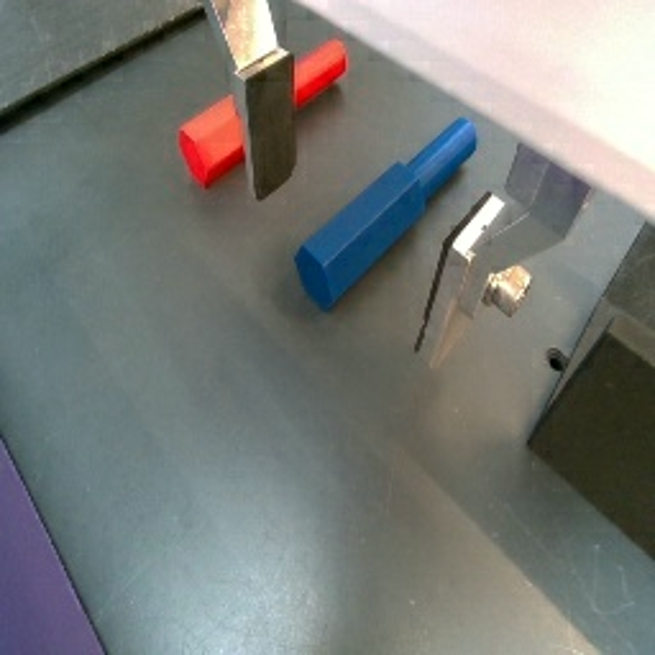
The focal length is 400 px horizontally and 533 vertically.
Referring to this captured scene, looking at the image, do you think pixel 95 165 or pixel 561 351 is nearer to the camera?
pixel 561 351

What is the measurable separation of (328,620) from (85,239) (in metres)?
0.158

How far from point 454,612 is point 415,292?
88 mm

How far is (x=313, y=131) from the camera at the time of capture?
0.701 ft

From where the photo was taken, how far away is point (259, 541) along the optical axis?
0.396 ft

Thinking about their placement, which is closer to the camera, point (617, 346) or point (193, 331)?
point (617, 346)

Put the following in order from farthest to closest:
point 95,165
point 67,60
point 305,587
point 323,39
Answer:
point 323,39 → point 67,60 → point 95,165 → point 305,587

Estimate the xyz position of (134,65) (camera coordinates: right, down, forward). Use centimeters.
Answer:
(-11.6, -12.5, 24.8)

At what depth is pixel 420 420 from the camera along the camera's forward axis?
138mm

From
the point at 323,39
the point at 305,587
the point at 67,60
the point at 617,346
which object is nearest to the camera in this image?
the point at 617,346

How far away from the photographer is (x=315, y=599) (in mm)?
113

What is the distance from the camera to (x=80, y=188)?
196 mm

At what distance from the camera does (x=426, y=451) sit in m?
0.133

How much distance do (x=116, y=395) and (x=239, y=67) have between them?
0.316ft

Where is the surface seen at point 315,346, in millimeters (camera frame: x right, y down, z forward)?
(-1, 5, 152)

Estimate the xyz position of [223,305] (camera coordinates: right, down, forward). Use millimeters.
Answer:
(-39, -7, 162)

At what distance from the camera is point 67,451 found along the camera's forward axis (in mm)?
134

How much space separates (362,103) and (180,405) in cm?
16.1

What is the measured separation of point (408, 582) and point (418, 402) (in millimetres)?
45

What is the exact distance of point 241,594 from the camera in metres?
0.114

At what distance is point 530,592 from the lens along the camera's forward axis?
11.3 centimetres

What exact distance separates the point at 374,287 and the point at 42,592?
131 mm
